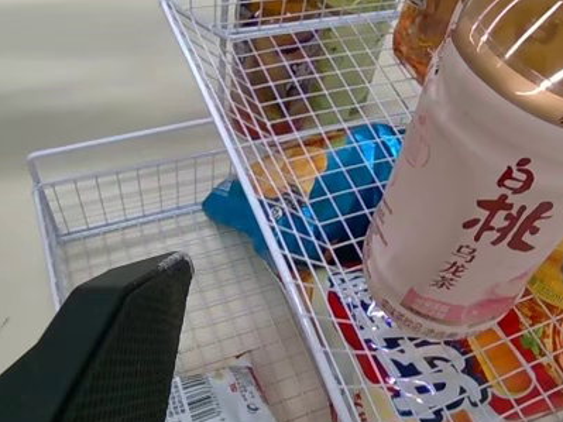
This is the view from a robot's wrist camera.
How far from the camera would you say pixel (136, 285) is?
[A] 5.6 cm
[B] 7.9 cm
B
between pixel (265, 325) and pixel (459, 258) which is further from camera
[A] pixel (265, 325)
[B] pixel (459, 258)
A
Depth estimate for pixel (239, 304), please.
[A] 37.4 cm
[B] 25.2 cm
A
Depth-wise, how much farther is pixel (498, 117) than pixel (129, 266)?
[A] 1.8 cm
[B] 3.9 cm
B
Pixel (408, 264) — depth?
[A] 35.8 cm
[B] 18.0 cm
B
Now find how far pixel (265, 325) is from pixel (408, 264).
[A] 79.1 cm
[B] 20.2 cm
[C] 39.9 cm
[D] 156.6 cm
B
